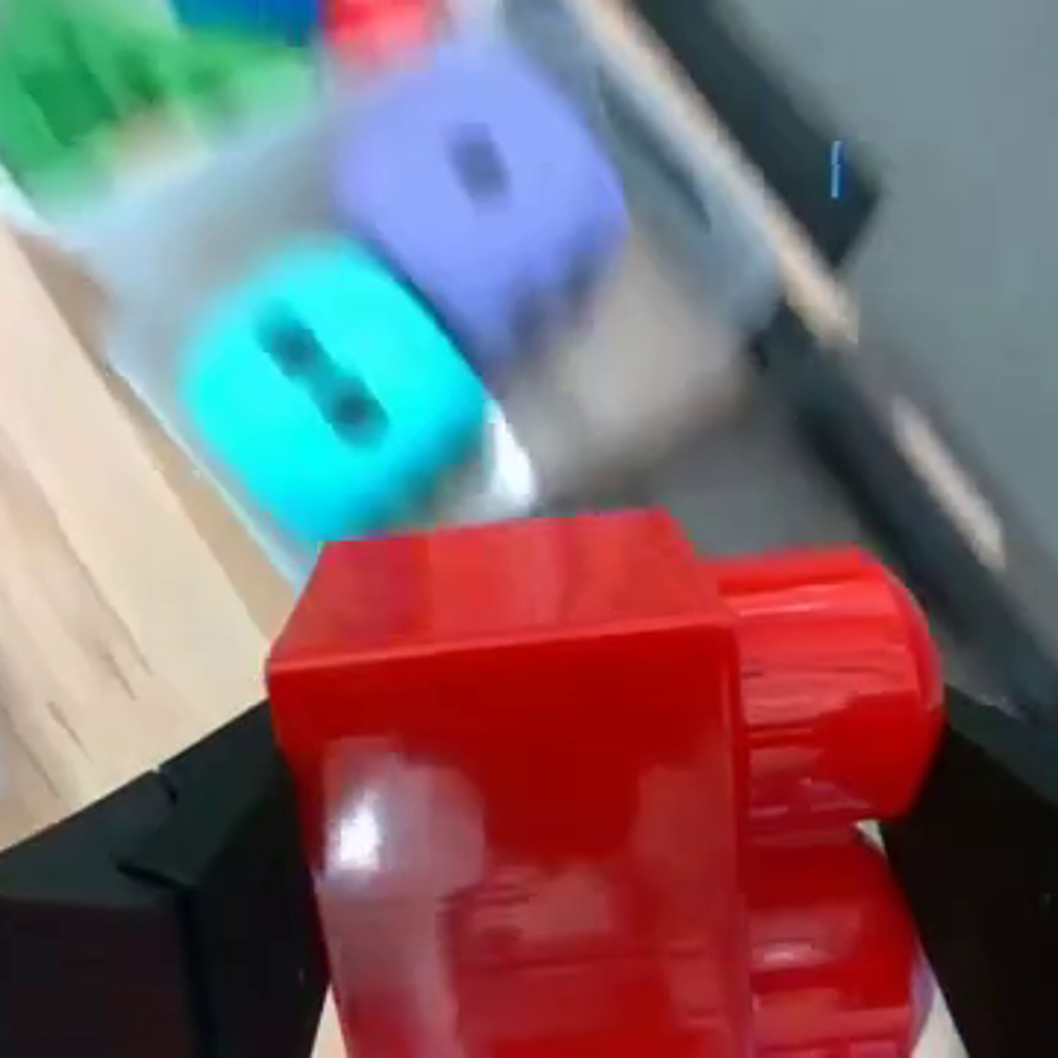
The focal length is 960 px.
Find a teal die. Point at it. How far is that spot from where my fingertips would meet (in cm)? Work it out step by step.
Where the fingertips would meet: pixel (621, 695), depth: about 10.9 cm
Teal die: pixel (336, 401), depth: about 29.7 cm
Ahead = object depth - fingertip depth = 29.7 - 10.9 = 18.8 cm
Right of the fingertips: about -7.0 cm
Down from the fingertips: about -6.0 cm
Total distance = sqrt(ahead^2 + right^2 + down^2) = sqrt(18.8^2 + (-7.0)^2 + (-6.0)^2) = 20.9 cm
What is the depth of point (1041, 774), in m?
0.075
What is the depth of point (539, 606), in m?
0.083
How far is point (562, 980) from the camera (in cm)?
8.4
